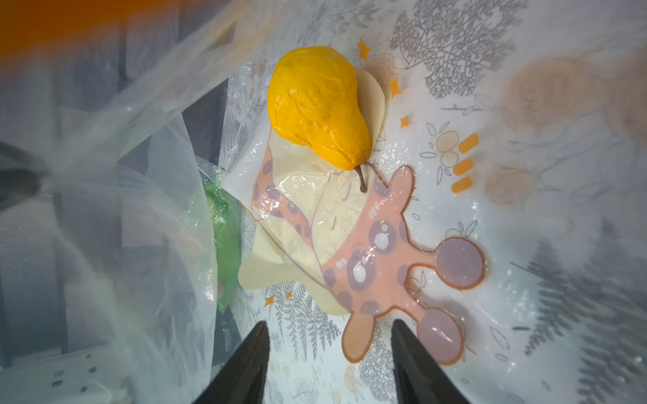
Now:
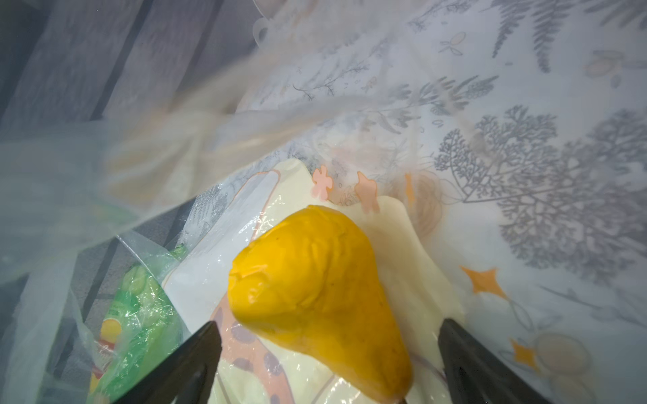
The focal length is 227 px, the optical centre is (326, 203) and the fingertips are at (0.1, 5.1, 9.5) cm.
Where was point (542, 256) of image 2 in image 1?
[444, 89]
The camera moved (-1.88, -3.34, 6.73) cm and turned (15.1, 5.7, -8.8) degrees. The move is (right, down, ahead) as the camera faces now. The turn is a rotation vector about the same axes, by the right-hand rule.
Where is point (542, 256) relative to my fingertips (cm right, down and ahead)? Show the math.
Same point in image 1: (444, 89)
Lens distortion: small
Corrected for the turn = (444, 89) rotated by (-15.1, -5.7, 8.8) degrees = (419, 175)
Shift in x = 419 - 542 = -123 px
Pixels from centre = 419 - 326 = 93 px
Depth = (focal length * move right - pixels from centre * move ahead) / shift = (227 * (-1.88) - 93 * 6.73) / (-123) = (-426.76 - 625.89) / (-123) = -1052.65 / (-123) = 8.6 cm
Right of the camera = (x - centre x) * depth / focal length = (542 - 326) * 8.6 / 227 = 8.2 cm
Down from the camera = (y - centre y) * depth / focal length = (256 - 203) * 8.6 / 227 = 2.0 cm
From the fingertips = (right, down, depth) - fingertips = (8.2, 2.0, 8.6) - (0.1, 5.1, 9.5) = (8.1, -3.1, -0.9) cm
Between the fingers? no
